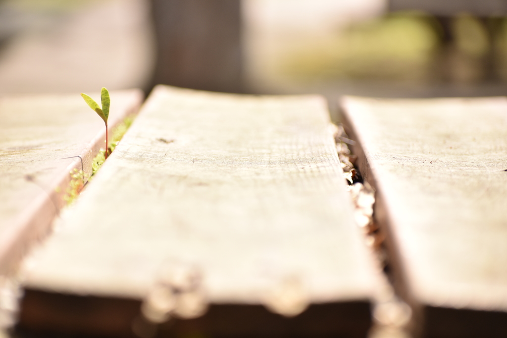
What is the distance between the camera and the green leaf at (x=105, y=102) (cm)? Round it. 31 cm
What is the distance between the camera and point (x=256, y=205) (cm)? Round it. 26 cm
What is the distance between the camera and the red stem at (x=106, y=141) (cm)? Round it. 31 cm
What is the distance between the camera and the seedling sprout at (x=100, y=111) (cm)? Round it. 31 cm
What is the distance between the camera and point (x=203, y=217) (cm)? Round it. 25 cm
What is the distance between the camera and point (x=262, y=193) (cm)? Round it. 27 cm
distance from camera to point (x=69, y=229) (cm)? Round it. 24 cm
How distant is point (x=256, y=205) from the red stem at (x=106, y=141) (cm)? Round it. 9 cm
